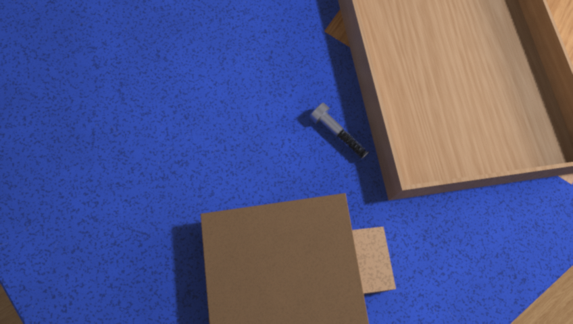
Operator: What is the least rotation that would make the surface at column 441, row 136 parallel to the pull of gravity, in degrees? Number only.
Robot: 90
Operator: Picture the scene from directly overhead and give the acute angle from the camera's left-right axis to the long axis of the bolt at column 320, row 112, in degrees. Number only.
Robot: 44
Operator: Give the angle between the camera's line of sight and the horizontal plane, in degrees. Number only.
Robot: 69
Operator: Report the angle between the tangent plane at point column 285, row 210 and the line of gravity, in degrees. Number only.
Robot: 79
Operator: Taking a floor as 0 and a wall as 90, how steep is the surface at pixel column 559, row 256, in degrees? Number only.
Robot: 0
